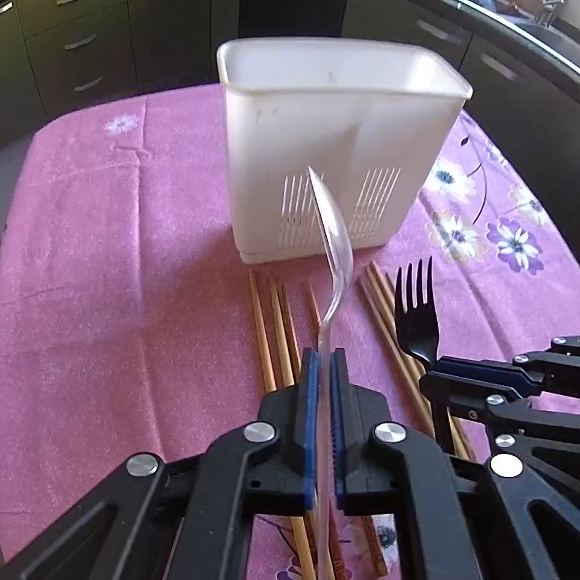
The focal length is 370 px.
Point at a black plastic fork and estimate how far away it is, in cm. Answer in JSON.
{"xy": [416, 322], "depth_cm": 18.9}
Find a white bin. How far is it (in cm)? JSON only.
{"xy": [366, 112], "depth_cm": 18.3}
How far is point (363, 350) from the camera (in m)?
0.264
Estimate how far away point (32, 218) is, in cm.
28.0
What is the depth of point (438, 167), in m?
0.393
